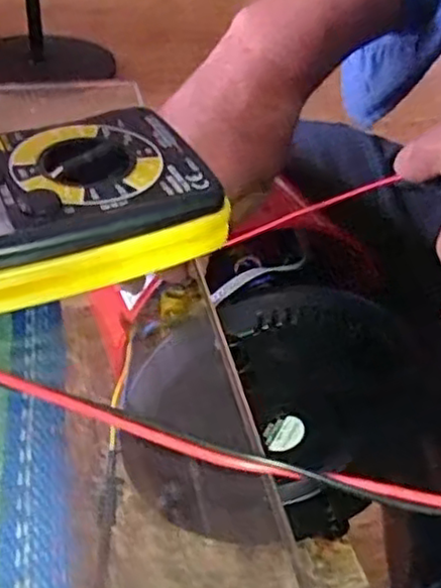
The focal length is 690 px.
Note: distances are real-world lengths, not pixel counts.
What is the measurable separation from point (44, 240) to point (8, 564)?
0.082 meters

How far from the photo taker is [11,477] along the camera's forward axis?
0.569 ft

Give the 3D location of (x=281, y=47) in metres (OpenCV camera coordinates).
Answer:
(0.034, -0.140, 0.379)

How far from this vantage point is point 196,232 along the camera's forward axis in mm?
214

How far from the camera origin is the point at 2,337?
0.206 m

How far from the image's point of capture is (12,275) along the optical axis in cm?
18.9

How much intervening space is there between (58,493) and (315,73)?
29.8cm

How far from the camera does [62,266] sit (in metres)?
0.194

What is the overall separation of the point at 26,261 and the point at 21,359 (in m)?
0.031

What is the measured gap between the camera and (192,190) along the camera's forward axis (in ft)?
0.694

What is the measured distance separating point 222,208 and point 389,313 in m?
0.226

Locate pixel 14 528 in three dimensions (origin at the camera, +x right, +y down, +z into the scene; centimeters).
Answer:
(-4.8, 5.4, 16.4)

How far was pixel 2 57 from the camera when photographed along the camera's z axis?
1.861m

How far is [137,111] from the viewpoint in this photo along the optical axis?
0.802ft

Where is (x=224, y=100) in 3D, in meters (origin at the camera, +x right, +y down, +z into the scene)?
(0.002, -0.108, 0.370)

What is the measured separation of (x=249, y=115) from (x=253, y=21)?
0.216 feet

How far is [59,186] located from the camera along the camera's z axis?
206 millimetres
